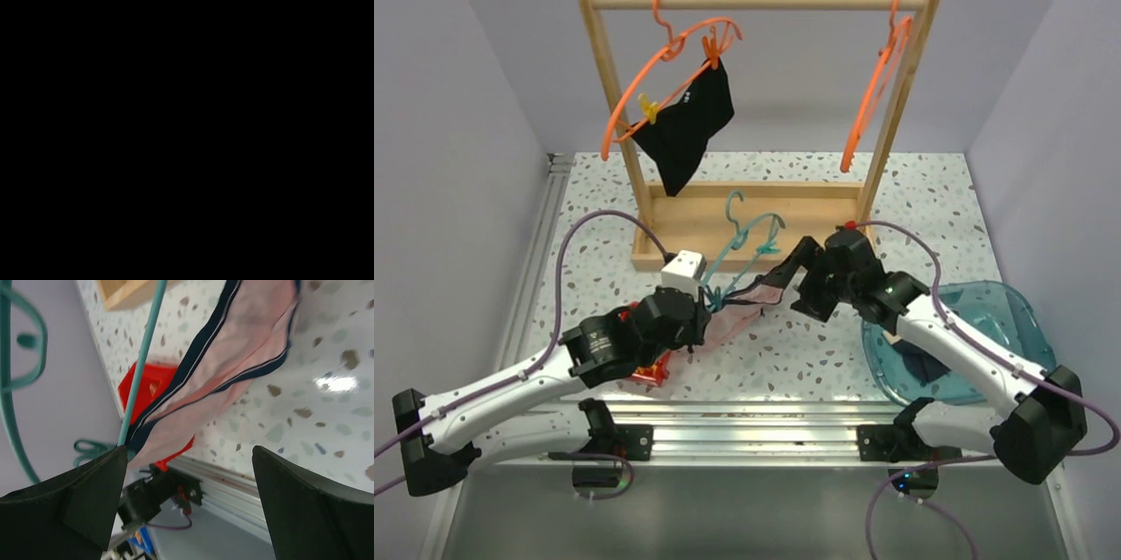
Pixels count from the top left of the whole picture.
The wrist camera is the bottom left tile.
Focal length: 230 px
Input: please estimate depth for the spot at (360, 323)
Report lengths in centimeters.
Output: I'd estimate 19.7 cm.
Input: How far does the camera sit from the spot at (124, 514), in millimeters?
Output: Close to 473 mm.
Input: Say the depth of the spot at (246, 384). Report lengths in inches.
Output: Approximately 11.8 in.
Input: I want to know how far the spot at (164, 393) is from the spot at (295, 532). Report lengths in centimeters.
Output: Estimated: 15.7 cm.
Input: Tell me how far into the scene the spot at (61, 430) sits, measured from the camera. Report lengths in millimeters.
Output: The spot at (61, 430) sits about 662 mm away.
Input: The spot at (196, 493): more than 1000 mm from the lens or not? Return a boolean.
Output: False
